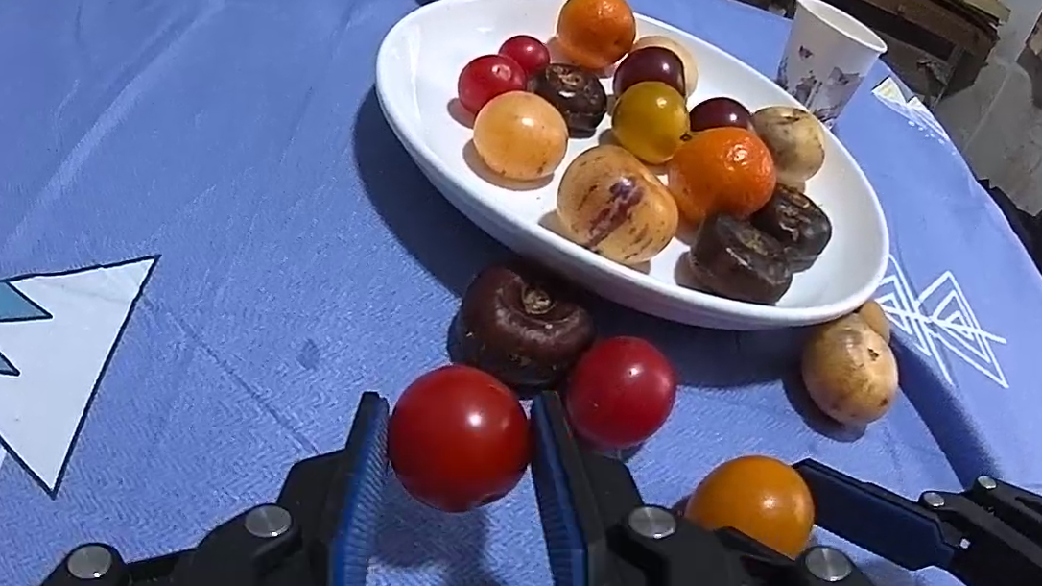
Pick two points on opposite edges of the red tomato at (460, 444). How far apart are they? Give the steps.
Physical size ≈ 2.9 cm
Opposite edges: (435, 369), (480, 504)
Size in the image = sqrt((480 - 435)^2 + (504 - 369)^2) = 142 px
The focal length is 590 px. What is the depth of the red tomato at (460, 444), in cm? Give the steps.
Distance = focal length * physical size / size in the image = 590 * 2.9 / 142 = 12.0 cm
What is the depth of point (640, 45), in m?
0.312
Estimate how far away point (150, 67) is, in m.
0.277
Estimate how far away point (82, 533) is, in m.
0.123
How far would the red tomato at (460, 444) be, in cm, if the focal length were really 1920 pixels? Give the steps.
Distance = focal length * physical size / size in the image = 1920 * 2.9 / 142 = 39.2 cm
